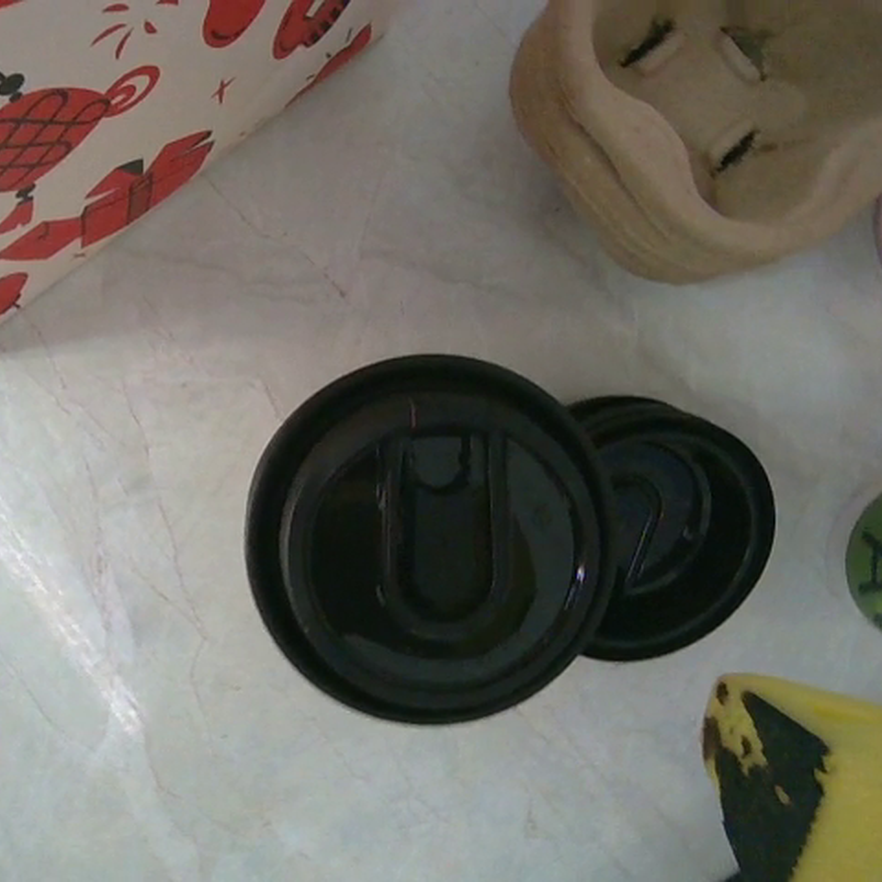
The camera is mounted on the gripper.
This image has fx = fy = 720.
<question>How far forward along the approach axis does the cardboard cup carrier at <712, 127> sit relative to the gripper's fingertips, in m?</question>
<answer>Approx. 0.191 metres</answer>
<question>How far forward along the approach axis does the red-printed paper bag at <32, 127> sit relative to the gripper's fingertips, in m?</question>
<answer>Approx. 0.093 metres</answer>
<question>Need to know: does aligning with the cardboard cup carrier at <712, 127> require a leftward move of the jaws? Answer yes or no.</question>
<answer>No</answer>
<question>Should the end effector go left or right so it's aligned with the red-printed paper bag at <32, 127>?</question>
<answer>Left</answer>
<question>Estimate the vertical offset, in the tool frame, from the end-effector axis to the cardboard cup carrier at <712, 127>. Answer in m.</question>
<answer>Up 0.062 metres</answer>
